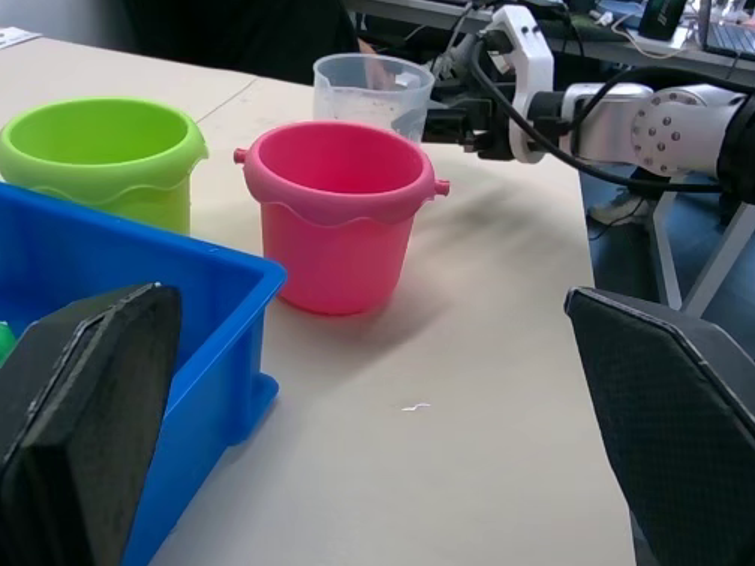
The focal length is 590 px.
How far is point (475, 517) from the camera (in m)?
0.276
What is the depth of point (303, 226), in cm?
33.2
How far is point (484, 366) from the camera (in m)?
0.363
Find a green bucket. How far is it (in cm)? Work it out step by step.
Position in the image: (84, 168)
Edges: (9, 122), (189, 174)
Size in pixels = √((189 − 9)² + (174 − 122)²) = 187 px
True size ≈ 10.8 cm
Distance from the camera = focal length × true size ÷ size in pixels = 590 × 10.8 ÷ 187 = 34.1 cm
